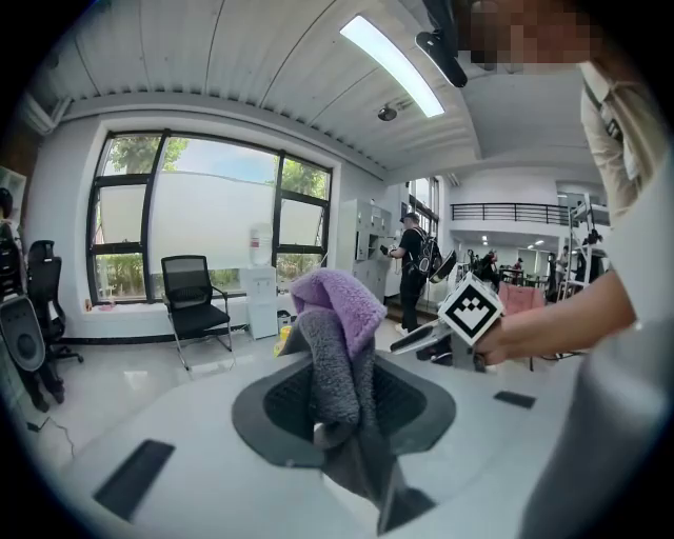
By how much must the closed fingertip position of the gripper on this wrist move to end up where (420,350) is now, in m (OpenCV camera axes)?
(0.125, 0.076, 0.114)

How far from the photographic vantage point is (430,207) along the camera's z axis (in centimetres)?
559.6

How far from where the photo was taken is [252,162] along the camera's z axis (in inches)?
75.02

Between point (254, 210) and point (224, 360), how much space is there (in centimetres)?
193.8

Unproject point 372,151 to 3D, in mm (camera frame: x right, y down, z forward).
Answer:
(610, -2167, 2443)

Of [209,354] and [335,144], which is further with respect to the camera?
[335,144]

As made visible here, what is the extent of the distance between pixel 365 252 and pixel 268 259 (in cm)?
144.0

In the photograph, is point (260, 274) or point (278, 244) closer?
point (260, 274)

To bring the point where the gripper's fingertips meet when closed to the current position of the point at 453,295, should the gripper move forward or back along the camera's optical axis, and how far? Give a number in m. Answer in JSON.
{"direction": "forward", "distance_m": 0.080}

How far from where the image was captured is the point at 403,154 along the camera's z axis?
94.68 inches

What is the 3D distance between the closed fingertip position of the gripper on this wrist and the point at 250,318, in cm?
198.1

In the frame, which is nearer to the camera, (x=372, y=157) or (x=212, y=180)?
(x=212, y=180)

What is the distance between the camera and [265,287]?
1.698m

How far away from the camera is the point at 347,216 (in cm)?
240.0

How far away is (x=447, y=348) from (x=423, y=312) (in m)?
2.389

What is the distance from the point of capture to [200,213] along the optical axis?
159.8 cm

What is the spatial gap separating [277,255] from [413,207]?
4.457 metres

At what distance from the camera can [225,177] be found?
172.1 centimetres

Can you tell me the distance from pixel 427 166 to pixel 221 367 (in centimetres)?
409.7

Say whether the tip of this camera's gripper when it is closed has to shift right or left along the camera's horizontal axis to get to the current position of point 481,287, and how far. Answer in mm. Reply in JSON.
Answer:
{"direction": "right", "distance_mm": 182}

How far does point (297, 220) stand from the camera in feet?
8.141

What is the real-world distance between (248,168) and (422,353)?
273.0cm

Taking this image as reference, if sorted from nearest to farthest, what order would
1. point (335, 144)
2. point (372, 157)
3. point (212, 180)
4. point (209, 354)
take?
point (209, 354) < point (212, 180) < point (335, 144) < point (372, 157)

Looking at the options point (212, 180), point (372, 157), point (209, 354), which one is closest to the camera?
point (209, 354)

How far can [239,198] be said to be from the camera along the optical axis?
6.216ft

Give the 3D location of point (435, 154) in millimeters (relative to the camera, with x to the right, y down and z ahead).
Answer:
(1732, -2085, 2198)

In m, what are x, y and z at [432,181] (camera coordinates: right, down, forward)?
(3.955, -3.761, 5.616)
